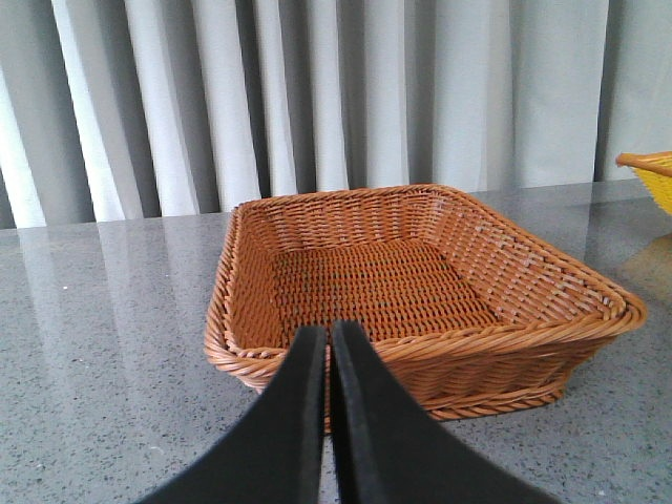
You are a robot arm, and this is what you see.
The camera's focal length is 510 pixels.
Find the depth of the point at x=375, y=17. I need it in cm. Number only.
69.1
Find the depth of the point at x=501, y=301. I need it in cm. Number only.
39.5
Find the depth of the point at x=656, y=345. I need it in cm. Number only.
36.4
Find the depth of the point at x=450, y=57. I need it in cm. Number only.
70.8
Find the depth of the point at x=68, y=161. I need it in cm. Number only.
73.8
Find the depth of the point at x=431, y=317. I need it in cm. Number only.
39.6
